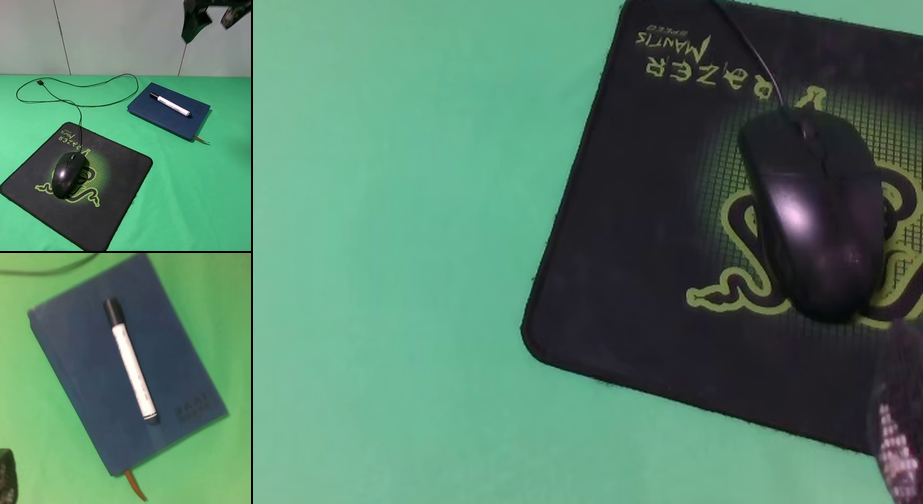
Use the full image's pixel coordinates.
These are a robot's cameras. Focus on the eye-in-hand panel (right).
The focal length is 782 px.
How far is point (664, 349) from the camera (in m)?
0.36
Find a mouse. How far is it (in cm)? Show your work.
Pixel: (812, 212)
Edge pixels: (798, 109), (843, 322)
Apparent span = √((843 - 798)² + (322 - 109)²) = 218 px
Physical span ≈ 11.0 cm
Distance = focal length × physical span / apparent span = 782 × 11.0 / 218 = 39.5 cm
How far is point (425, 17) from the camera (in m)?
0.48
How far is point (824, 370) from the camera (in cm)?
11.4
